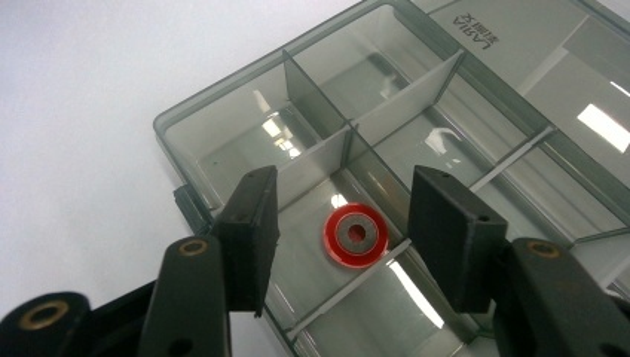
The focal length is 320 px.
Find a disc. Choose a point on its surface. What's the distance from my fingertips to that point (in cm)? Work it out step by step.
Where the fingertips would meet: at (339, 203), depth ~ 11.2 cm
Disc: at (355, 226), depth ~ 14.8 cm
Forward = object depth - fingertip depth = 14.8 - 11.2 = 3.6 cm
Right of the fingertips ~ 1.0 cm
Down from the fingertips ~ 1.4 cm
Distance = sqrt(forward**2 + right**2 + down**2) = sqrt(3.6**2 + 1.0**2 + 1.4**2) = 4.0 cm
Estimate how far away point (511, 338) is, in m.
0.062
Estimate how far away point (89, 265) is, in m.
0.148
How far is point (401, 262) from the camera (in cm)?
14.6
